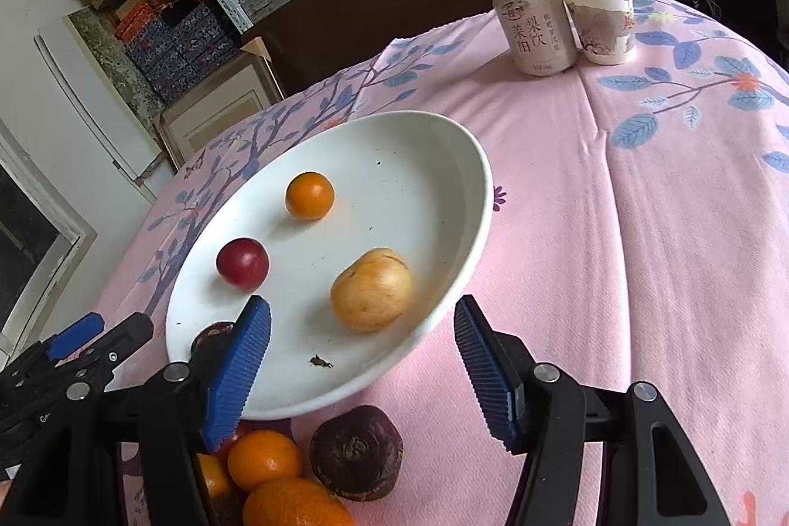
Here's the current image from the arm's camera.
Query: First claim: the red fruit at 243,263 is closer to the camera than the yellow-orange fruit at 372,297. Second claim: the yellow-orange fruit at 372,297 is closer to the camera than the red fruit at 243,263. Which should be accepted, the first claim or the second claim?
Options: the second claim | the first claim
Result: the second claim
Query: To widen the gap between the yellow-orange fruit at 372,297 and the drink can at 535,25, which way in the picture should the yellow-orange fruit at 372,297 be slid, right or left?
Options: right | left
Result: left
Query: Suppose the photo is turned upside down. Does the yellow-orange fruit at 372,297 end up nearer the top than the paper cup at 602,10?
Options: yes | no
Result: yes
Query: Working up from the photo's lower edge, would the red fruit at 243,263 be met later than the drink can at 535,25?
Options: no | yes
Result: no
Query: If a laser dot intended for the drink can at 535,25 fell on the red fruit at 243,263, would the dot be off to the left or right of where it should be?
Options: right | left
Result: left
